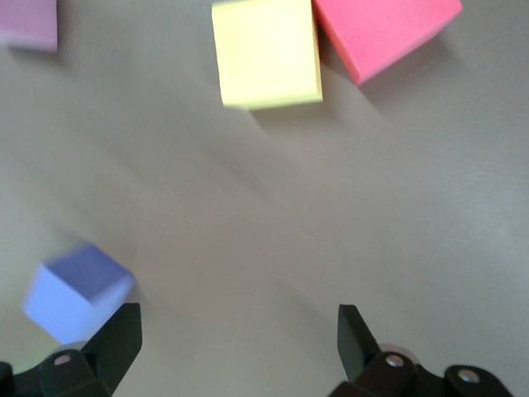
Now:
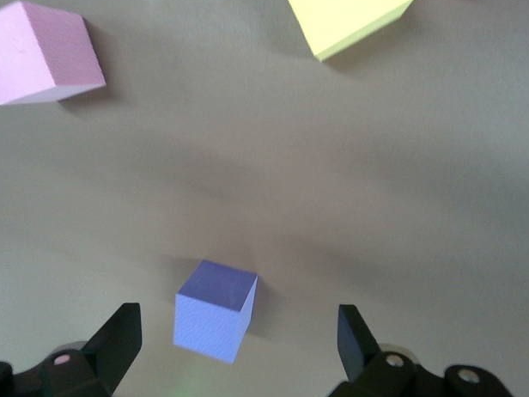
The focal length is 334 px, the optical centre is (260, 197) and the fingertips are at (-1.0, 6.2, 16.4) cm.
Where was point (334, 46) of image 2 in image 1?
[249, 104]
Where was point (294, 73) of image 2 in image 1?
[221, 109]
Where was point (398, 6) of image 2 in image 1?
[300, 95]
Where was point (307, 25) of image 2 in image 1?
[222, 76]
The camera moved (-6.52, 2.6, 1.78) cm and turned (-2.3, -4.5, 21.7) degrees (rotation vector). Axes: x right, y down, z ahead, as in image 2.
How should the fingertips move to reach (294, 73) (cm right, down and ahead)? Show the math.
In image 1: (221, 109)
Lens distortion: small
Corrected for the turn = (221, 109) rotated by (2.3, 4.5, -21.7) degrees = (214, 112)
Disparity in x = 214 - 294 = -80 px
Pixels from centre = 214 - 260 = -46 px
Depth = (focal length × move right - pixels from centre × move ahead) / disparity = (334 × (-6.52) - (-46) × 1.78) / (-80) = (-2177.68 - (-81.88)) / (-80) = -2095.8 / (-80) = 26.2 cm
Right of the camera = (x - centre x) × depth / focal length = (294 - 260) × 26.2 / 334 = 2.7 cm
Down from the camera = (y - centre y) × depth / focal length = (73 - 197) × 26.2 / 334 = -9.7 cm
From the fingertips = (right, down, depth) - fingertips = (2.7, -9.7, 26.2) - (-1.0, 6.2, 16.4) = (3.7, -15.9, 9.8) cm
Is that point where the fingertips would close? no
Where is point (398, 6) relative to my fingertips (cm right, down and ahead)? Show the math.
In image 1: (300, 95)
Lens distortion: small
Corrected for the turn = (300, 95) rotated by (2.3, 4.5, -21.7) degrees = (283, 67)
Disparity in x = 283 - 398 = -115 px
Pixels from centre = 283 - 260 = 23 px
Depth = (focal length × move right - pixels from centre × move ahead) / disparity = (334 × (-6.52) - 23 × 1.78) / (-115) = (-2177.68 - 40.94) / (-115) = -2218.62 / (-115) = 19.3 cm
Right of the camera = (x - centre x) × depth / focal length = (398 - 260) × 19.3 / 334 = 8.0 cm
Down from the camera = (y - centre y) × depth / focal length = (6 - 197) × 19.3 / 334 = -11.0 cm
From the fingertips = (right, down, depth) - fingertips = (8.0, -11.0, 19.3) - (-1.0, 6.2, 16.4) = (9.0, -17.2, 2.9) cm
Is that point where the fingertips would close? no
